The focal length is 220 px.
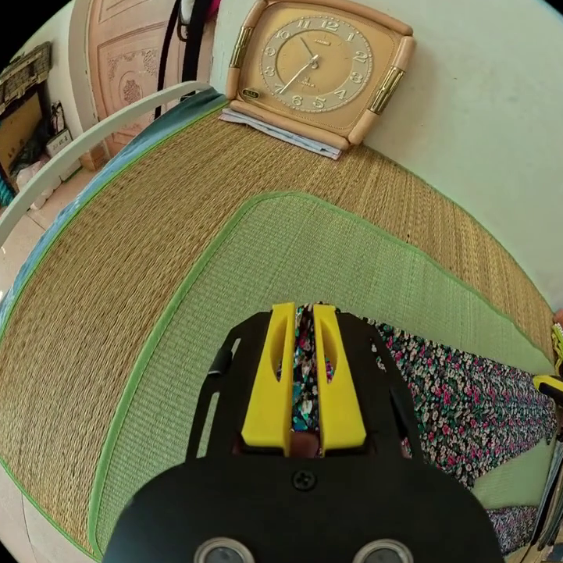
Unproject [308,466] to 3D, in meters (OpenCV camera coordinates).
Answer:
(0.006, 0.047, 0.043)

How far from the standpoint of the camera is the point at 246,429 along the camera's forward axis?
0.06 meters

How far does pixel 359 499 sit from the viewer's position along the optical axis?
33 millimetres

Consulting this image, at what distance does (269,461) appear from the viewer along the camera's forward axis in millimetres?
46

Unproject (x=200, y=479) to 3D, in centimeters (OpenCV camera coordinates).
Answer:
(-2.3, 5.0, 4.1)

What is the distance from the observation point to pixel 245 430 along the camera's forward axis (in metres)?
0.06

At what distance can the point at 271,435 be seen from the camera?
58 mm

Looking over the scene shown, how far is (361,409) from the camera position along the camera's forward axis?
0.06m

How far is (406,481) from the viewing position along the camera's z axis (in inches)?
1.36

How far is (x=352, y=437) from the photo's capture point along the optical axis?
0.177ft

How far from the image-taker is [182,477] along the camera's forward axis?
1.61 inches
